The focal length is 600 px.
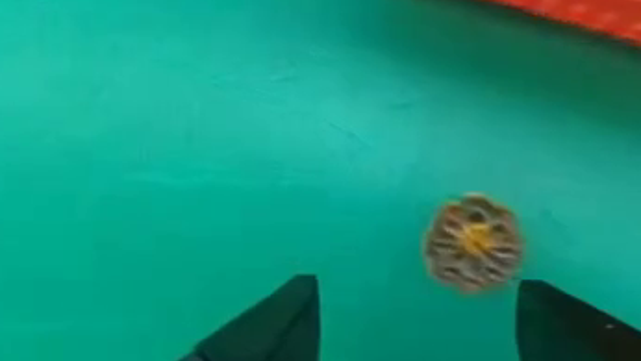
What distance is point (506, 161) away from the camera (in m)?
0.15

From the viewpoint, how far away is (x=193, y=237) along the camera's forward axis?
6.21 inches

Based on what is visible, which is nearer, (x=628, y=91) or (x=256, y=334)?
(x=256, y=334)

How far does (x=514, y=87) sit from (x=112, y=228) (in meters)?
0.11

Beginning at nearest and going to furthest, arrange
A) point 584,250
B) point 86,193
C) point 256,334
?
point 256,334
point 584,250
point 86,193

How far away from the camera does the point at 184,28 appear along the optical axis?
16.3cm

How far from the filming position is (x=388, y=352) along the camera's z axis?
147 mm

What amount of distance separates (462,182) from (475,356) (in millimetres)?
43

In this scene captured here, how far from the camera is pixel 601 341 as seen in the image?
0.246 feet

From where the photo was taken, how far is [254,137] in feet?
0.52

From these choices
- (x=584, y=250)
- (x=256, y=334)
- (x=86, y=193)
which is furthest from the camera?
(x=86, y=193)

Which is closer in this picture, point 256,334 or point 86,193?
point 256,334

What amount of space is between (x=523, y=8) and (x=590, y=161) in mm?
41

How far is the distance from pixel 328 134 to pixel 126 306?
69 millimetres

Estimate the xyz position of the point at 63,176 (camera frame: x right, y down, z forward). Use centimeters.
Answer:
(-6.8, -0.1, 16.5)

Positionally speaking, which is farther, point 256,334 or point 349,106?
point 349,106

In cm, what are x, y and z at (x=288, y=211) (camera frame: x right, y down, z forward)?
(-0.8, 0.8, 15.4)

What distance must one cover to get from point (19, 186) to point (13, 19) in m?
0.05

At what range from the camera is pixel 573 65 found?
0.476ft

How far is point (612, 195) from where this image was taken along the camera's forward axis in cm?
14.0

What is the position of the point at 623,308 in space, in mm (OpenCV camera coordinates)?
(73, 31, 138)

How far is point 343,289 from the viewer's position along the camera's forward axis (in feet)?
0.49
